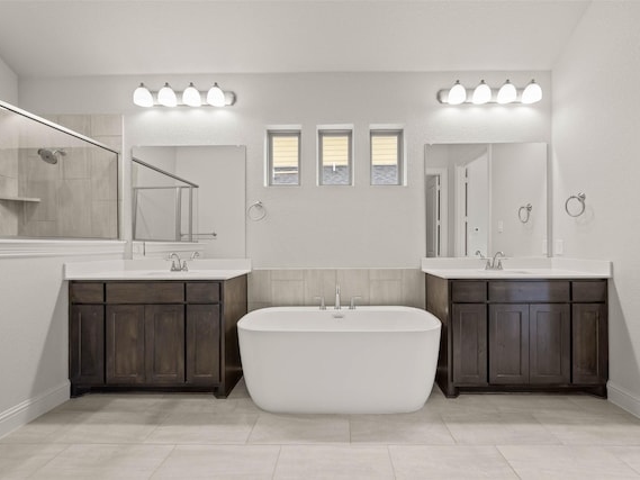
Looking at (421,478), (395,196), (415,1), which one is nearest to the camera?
(421,478)

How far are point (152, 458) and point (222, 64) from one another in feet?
8.91

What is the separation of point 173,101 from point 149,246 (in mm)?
1167

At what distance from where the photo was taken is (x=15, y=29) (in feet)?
9.84

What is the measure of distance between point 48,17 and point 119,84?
1.96ft

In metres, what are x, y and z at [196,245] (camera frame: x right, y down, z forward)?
(-0.99, 0.05, 3.33)

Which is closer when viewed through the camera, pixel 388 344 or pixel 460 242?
pixel 388 344

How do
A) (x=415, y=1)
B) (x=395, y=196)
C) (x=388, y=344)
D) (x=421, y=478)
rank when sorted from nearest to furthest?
1. (x=421, y=478)
2. (x=388, y=344)
3. (x=415, y=1)
4. (x=395, y=196)

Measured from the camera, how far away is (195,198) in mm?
3332

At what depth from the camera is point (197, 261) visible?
3.34m

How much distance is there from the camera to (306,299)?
326 cm

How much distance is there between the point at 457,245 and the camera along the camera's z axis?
322cm

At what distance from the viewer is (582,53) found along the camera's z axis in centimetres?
280

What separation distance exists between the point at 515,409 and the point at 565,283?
2.82 ft

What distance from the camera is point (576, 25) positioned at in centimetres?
285

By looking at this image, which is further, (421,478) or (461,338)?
(461,338)

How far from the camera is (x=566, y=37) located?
2.94m

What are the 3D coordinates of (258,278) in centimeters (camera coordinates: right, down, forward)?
(-49, 30, 328)

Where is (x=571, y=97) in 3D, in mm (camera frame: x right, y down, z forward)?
(1841, -1043, 2934)

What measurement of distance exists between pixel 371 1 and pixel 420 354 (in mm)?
2335

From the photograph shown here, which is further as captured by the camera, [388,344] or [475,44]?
[475,44]

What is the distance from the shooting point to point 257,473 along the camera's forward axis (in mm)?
1818

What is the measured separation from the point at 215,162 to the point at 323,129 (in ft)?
3.00
